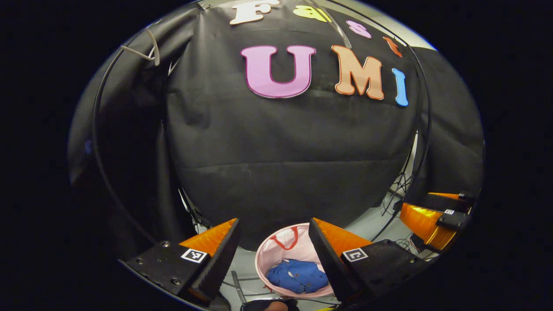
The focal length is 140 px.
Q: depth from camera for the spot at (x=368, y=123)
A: Maybe 54.7 cm.
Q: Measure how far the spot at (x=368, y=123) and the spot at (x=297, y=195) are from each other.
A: Roughly 51.9 cm in a straight line.
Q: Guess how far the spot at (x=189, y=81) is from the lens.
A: It's about 40.5 cm away.
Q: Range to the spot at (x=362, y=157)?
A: That's 59.9 cm.
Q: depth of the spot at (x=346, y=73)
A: Roughly 44.6 cm.
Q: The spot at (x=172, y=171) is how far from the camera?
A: The spot at (x=172, y=171) sits about 43.6 cm away.
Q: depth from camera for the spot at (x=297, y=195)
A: Approximately 63.0 cm.
